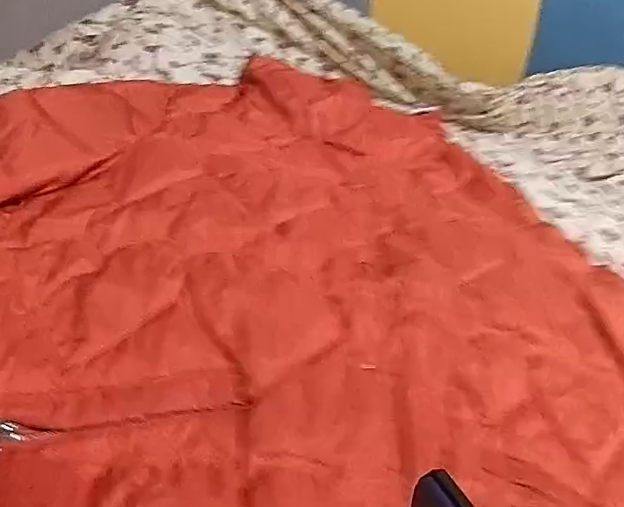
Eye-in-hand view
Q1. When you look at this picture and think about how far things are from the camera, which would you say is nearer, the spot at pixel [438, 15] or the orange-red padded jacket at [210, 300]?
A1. the orange-red padded jacket at [210, 300]

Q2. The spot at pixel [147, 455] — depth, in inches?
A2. 8.7 in

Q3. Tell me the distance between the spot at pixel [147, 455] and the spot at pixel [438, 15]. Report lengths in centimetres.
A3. 110.6 cm

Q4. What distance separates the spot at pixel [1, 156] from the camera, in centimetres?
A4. 34.3 cm

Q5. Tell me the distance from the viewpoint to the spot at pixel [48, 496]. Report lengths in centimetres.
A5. 18.8 cm

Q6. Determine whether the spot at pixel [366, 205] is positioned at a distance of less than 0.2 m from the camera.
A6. no

